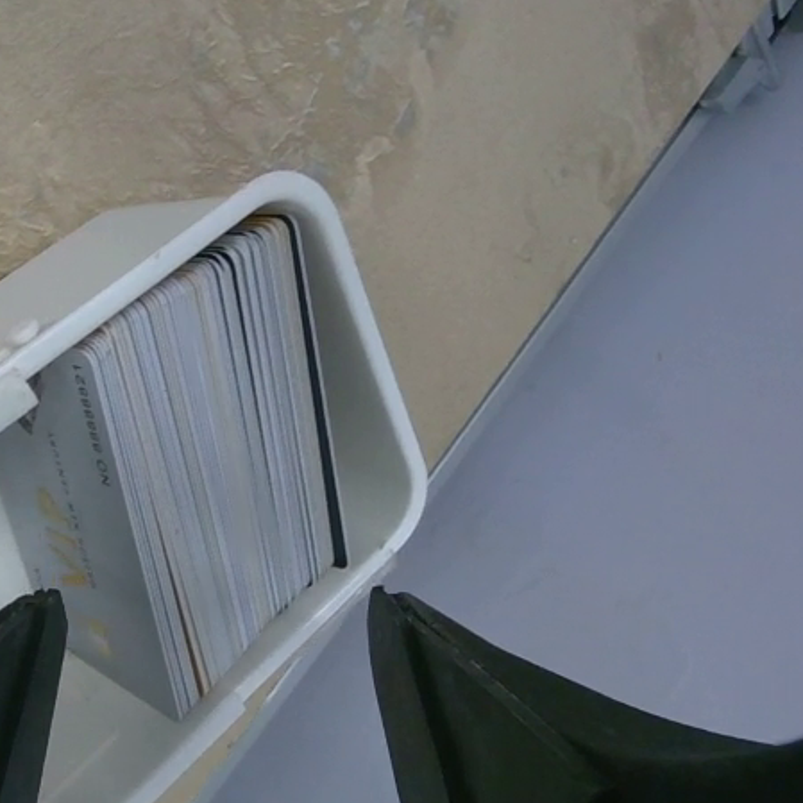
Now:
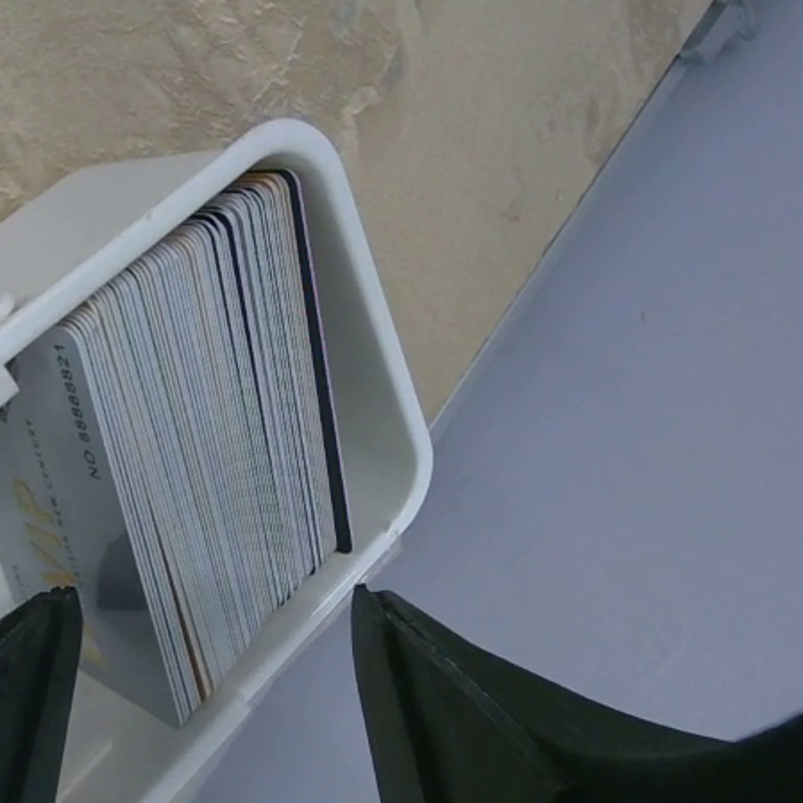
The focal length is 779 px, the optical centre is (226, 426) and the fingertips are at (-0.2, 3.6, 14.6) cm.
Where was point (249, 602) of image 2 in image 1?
[247, 609]
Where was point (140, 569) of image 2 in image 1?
[145, 573]
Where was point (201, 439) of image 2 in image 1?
[204, 454]
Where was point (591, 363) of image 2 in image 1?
[607, 399]
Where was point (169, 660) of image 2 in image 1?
[170, 659]
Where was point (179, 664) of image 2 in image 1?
[180, 663]
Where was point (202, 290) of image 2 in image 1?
[207, 320]
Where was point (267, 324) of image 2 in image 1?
[267, 352]
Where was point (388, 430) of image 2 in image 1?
[384, 454]
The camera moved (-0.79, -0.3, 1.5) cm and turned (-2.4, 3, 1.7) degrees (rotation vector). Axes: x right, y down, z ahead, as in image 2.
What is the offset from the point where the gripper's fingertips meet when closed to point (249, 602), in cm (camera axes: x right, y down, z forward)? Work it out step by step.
Match in image 1: (247, 609)
Lens distortion: small
Without the rotation = (247, 609) rotated by (2.4, -3, -1.7) degrees = (211, 575)
Parallax in x = 211 − 249 = -38 px
Pixels from centre = 211 − 226 = -15 px
Depth = (focal length × move right − pixels from centre × move ahead) ÷ parallax = (779 × (-0.79) − (-15) × 1.5) ÷ (-38) = (-615.41 − (-22.5)) ÷ (-38) = -592.91 ÷ (-38) = 15.6 cm
Right of the camera = (x − centre x) × depth ÷ focal length = (249 − 226) × 15.6 ÷ 779 = 0.5 cm
Down from the camera = (y − centre y) × depth ÷ focal length = (602 − 426) × 15.6 ÷ 779 = 3.5 cm
From the fingertips = (right, down, depth) − fingertips = (0.5, 3.5, 15.6) − (-0.2, 3.6, 14.6) = (0.7, -0.1, 1.0) cm
Between the fingers? maybe
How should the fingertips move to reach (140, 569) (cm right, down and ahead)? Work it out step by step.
Match in image 1: (145, 573)
Lens distortion: small
Without the rotation = (145, 573) rotated by (2.4, -3, -1.7) degrees = (108, 543)
Parallax in x = 108 − 140 = -32 px
Pixels from centre = 108 − 226 = -118 px
Depth = (focal length × move right − pixels from centre × move ahead) ÷ parallax = (779 × (-0.79) − (-118) × 1.5) ÷ (-32) = (-615.41 − (-177)) ÷ (-32) = -438.41 ÷ (-32) = 13.7 cm
Right of the camera = (x − centre x) × depth ÷ focal length = (140 − 226) × 13.7 ÷ 779 = -1.5 cm
Down from the camera = (y − centre y) × depth ÷ focal length = (569 − 426) × 13.7 ÷ 779 = 2.5 cm
From the fingertips = (right, down, depth) − fingertips = (-1.5, 2.5, 13.7) − (-0.2, 3.6, 14.6) = (-1.3, -1.1, -0.9) cm
Between the fingers? maybe
